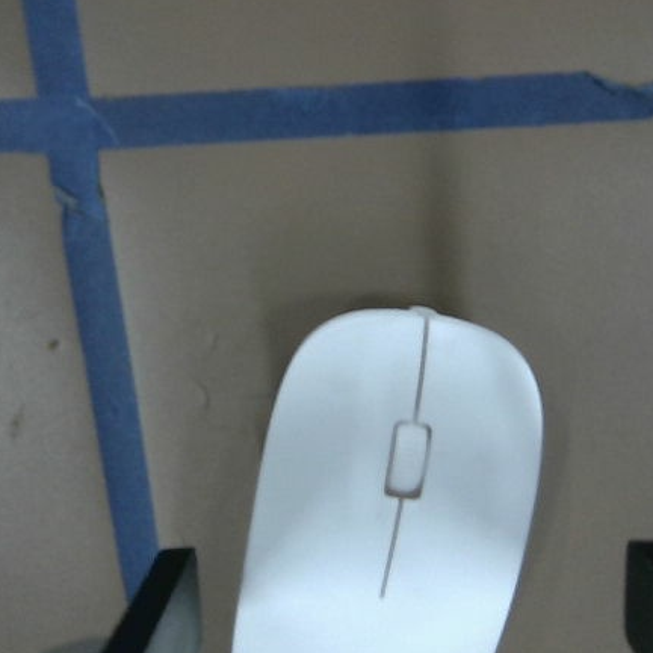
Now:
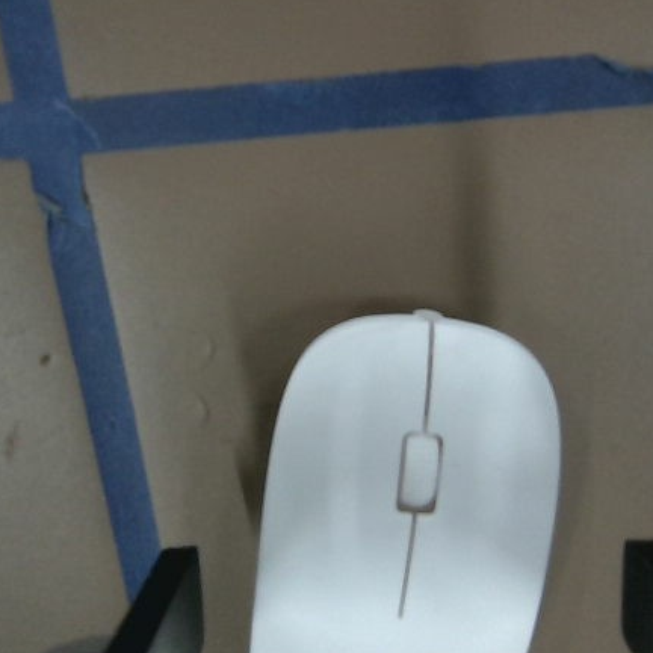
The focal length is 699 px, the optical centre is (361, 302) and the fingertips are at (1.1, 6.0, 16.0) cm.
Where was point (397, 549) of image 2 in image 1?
[383, 532]
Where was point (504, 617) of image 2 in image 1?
[480, 600]
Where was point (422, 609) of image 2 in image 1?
[404, 590]
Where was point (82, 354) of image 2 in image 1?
[90, 340]
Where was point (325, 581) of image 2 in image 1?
[316, 560]
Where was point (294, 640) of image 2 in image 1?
[284, 616]
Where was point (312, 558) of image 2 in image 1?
[304, 538]
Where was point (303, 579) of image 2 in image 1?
[295, 558]
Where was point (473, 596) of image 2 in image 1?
[456, 577]
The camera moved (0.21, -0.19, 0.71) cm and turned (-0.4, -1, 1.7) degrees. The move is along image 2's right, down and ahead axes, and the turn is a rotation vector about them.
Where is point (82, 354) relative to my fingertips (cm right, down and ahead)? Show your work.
Same point in image 1: (90, 340)
Lens distortion: small
Corrected for the turn = (90, 340) rotated by (0.4, 1, -1.7) degrees = (105, 343)
Shift in x = 105 - 82 = 23 px
Pixels from centre = 105 - 361 = -256 px
Depth = (focal length × move right - pixels from centre × move ahead) / shift = (699 × 0.21 - (-256) × 0.71) / 23 = (146.79 - (-181.76)) / 23 = 328.55 / 23 = 14.3 cm
Right of the camera = (x - centre x) × depth / focal length = (82 - 361) × 14.3 / 699 = -5.7 cm
Down from the camera = (y - centre y) × depth / focal length = (354 - 302) × 14.3 / 699 = 1.1 cm
Offset = (right, down, depth) - fingertips = (-5.7, 1.1, 14.3) - (1.1, 6.0, 16.0) = (-6.8, -4.9, -1.7) cm
Between the fingers? no
